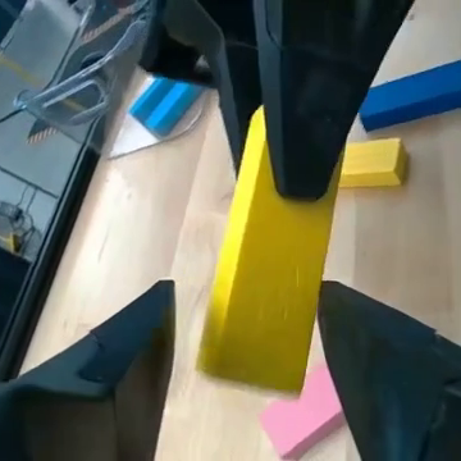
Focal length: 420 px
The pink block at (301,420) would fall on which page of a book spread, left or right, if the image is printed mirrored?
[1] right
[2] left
2
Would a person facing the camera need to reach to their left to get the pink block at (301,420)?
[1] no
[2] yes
2
